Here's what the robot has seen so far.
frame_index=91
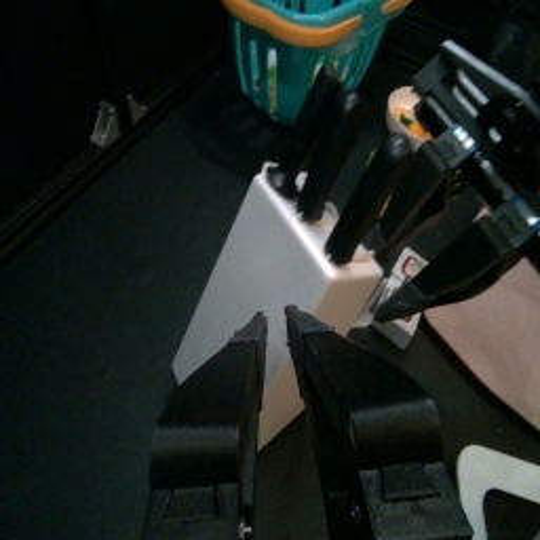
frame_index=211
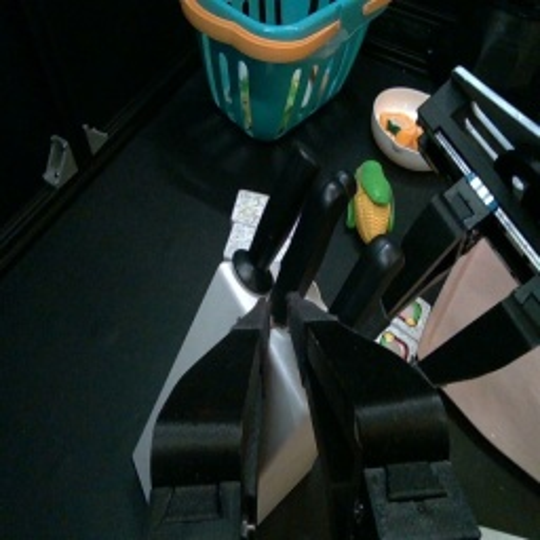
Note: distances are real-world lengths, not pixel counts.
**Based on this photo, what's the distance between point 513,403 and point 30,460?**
362 millimetres.

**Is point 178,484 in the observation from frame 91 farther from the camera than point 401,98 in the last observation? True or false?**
False.

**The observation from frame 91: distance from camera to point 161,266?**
321 millimetres.

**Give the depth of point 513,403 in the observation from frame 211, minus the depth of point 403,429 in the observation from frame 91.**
193 millimetres.

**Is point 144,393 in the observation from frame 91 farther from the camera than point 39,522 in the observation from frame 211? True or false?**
True.

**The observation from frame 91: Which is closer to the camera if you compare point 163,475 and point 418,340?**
Point 163,475.

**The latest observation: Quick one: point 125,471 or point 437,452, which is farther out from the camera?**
Point 125,471.

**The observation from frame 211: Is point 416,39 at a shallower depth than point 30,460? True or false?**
False.

